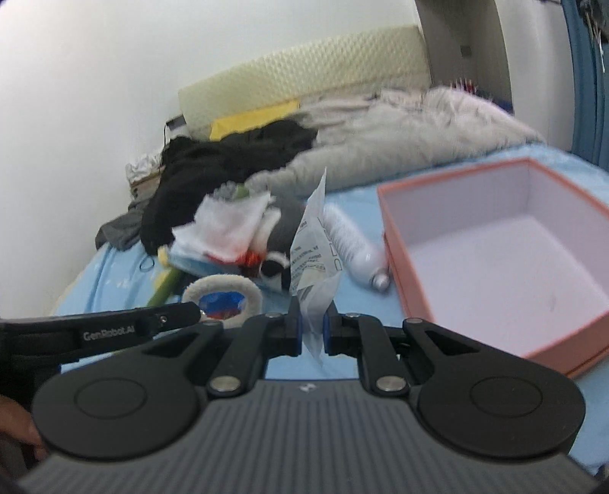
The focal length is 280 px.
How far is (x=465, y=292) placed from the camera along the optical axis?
0.347 metres

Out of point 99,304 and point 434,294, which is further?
point 99,304

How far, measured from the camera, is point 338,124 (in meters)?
1.048

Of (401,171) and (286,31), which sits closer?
(401,171)

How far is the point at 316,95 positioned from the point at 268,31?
0.611m

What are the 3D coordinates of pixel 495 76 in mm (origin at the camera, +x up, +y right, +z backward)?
(1090, 1267, -1390)

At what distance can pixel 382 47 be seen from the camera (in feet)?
5.159

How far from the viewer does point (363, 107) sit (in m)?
1.101

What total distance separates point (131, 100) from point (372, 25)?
77.07 inches

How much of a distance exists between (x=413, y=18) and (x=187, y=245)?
2.121 m

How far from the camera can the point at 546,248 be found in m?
0.345

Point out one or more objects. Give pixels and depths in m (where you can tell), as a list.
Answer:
- open pink box (506,250): 0.381 m
- ring (223,288)
- clear printed plastic packet (310,258)

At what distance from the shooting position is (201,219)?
18.34 inches

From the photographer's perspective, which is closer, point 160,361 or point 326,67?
point 160,361

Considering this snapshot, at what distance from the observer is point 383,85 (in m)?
1.704

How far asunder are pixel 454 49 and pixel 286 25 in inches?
48.27

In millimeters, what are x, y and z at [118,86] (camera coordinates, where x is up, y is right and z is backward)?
(1173, -1506, -1609)

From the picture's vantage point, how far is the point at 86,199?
1.326 meters
